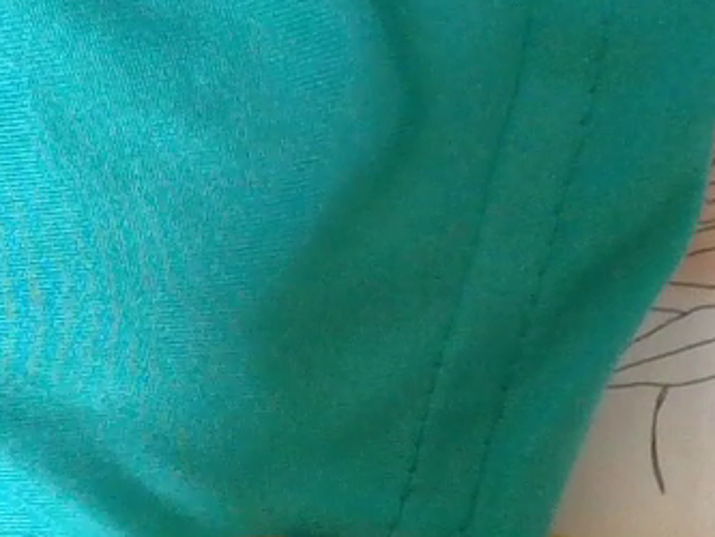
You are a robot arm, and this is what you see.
<question>How far away does the stitched hem at (509,381) sit from the point where this was shot?</question>
<answer>8.6 centimetres</answer>
<question>Measure how far the spot at pixel (413,426) and the stitched hem at (509,381) are from each other.</question>
<answer>1.1 centimetres</answer>
<question>How far apart, point to point, are the spot at pixel (280,508) and the spot at pixel (37,381)?</question>
<answer>3.1 centimetres</answer>
<question>How much distance separates the camera from the spot at pixel (286,59)?</question>
<answer>8.3 centimetres</answer>
<question>Between the spot at pixel (286,59) and the spot at pixel (690,258), how far is it?</question>
<answer>4.6 centimetres</answer>
<question>From where this photo was taken, how far away is the spot at pixel (690,258)?</question>
<answer>8.5 centimetres</answer>
<question>Compute the norm of the vector from the spot at pixel (555,82) to the spot at pixel (585,179).</question>
<answer>1.0 centimetres</answer>
